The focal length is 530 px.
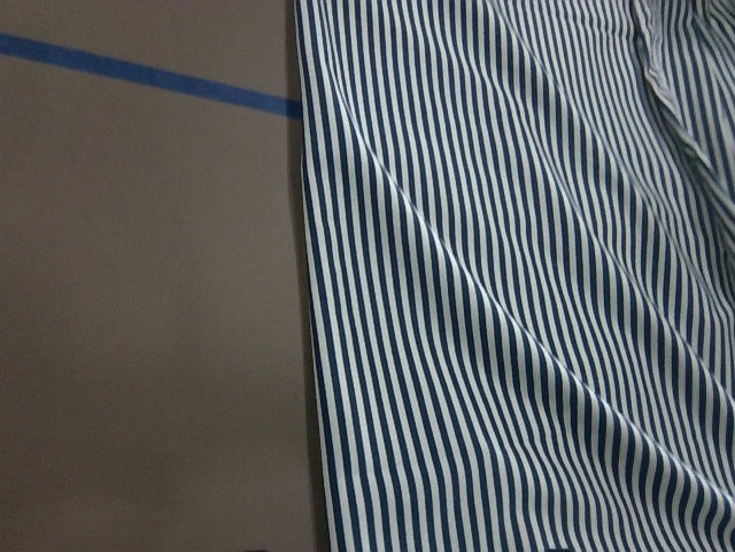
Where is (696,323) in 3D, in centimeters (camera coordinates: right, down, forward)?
(20.2, 2.7, 32.8)

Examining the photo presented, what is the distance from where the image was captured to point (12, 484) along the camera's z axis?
0.614ft

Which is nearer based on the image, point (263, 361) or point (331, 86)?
point (263, 361)

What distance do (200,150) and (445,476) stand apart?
18.5 cm

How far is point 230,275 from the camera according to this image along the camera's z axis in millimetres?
233

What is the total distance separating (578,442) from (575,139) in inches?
7.21

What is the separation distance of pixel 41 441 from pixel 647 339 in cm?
30.3

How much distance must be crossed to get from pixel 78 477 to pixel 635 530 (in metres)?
0.257

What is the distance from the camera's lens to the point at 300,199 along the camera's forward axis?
253mm

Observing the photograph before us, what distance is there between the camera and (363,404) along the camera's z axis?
0.236 meters

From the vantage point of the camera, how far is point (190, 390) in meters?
0.214

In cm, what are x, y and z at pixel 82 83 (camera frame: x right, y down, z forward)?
(-12.5, -8.6, 23.3)

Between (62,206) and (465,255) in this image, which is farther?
(465,255)

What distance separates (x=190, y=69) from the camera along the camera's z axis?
25.1 cm

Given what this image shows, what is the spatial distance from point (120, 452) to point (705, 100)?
0.436 metres

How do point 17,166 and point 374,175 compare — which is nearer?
point 17,166

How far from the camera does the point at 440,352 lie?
0.847 ft

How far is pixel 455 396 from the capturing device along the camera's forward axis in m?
0.254

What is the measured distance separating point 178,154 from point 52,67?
6.4 centimetres

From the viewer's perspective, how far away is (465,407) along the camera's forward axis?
0.254 metres

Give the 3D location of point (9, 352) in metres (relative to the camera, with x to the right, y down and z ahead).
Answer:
(-0.134, 0.027, 0.199)

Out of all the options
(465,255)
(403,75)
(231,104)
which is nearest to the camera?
(231,104)

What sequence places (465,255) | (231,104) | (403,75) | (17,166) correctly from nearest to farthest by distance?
1. (17,166)
2. (231,104)
3. (465,255)
4. (403,75)
